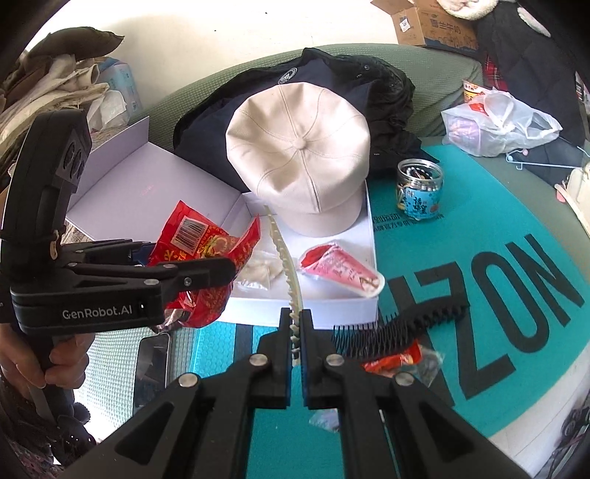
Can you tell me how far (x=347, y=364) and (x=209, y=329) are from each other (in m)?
0.26

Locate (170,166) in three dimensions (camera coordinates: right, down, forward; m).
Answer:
(-0.218, -0.156, 0.337)

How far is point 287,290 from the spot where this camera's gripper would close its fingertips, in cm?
16.7

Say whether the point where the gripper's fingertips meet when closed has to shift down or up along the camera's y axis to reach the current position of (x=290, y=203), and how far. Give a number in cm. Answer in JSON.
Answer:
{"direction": "up", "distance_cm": 10.2}

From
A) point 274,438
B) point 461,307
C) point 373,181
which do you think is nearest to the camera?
point 274,438

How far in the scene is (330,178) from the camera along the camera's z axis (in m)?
0.27

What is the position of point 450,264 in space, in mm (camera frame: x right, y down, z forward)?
(216, 14, 257)

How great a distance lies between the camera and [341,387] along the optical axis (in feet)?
0.22

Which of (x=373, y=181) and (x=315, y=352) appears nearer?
(x=315, y=352)

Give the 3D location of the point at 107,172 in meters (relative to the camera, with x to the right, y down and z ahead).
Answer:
(-0.304, -0.135, 0.259)

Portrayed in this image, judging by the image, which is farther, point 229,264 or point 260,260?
point 260,260

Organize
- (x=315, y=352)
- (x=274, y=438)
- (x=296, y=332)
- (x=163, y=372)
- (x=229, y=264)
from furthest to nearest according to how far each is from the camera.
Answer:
(x=163, y=372) > (x=274, y=438) > (x=229, y=264) > (x=296, y=332) > (x=315, y=352)

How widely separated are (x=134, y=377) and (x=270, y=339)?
0.31m

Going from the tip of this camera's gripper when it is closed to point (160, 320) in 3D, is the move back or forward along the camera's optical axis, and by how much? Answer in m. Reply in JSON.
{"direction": "back", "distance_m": 0.044}

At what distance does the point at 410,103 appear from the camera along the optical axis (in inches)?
16.10

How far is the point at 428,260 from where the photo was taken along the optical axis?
0.894 feet

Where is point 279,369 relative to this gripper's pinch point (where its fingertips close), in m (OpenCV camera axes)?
(-0.006, 0.007, -0.052)

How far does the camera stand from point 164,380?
0.779 ft

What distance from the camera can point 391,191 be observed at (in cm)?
39.7

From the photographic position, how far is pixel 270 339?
0.314 feet

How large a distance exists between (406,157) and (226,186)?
1.237 ft

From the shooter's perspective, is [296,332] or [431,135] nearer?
[296,332]

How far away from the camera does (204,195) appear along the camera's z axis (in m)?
0.35

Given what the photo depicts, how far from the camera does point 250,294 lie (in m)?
0.31

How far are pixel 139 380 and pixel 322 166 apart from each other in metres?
0.41

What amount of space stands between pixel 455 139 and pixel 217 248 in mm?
677

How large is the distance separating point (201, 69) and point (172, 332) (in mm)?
800
